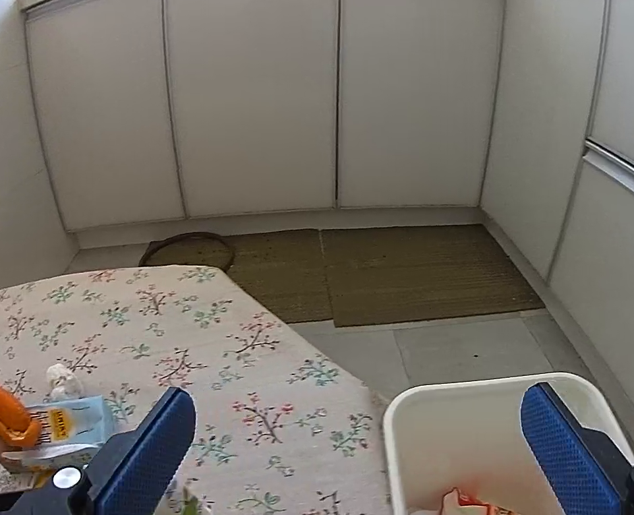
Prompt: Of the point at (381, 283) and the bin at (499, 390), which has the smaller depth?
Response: I'd say the bin at (499, 390).

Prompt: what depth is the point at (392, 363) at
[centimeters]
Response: It's about 71.7 centimeters away.

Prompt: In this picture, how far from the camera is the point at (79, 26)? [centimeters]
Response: Somewhere near 74.3 centimeters.

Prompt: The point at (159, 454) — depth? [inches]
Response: The camera is 3.3 inches from the point at (159, 454).

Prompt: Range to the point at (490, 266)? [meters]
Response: Roughly 0.963 meters.

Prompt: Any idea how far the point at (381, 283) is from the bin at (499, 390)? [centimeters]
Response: They're about 58.5 centimeters apart.

